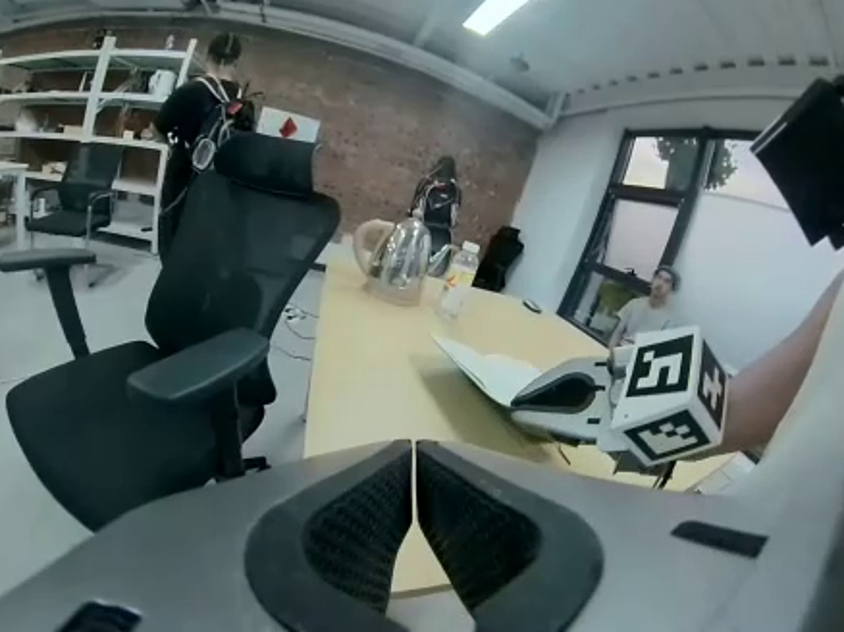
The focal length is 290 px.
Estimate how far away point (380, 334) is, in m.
0.542
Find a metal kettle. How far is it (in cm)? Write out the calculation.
Position in the image: (394, 253)
Opposite edges: (357, 229), (426, 271)
Size in pixels = √((426 - 357)² + (271 - 229)²) = 81 px
Actual size ≈ 20.5 cm
Depth = focal length · actual size / size in pixels = 290 · 20.5 / 81 = 73.4 cm
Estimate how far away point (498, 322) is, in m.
0.827
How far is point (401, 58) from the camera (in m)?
2.519
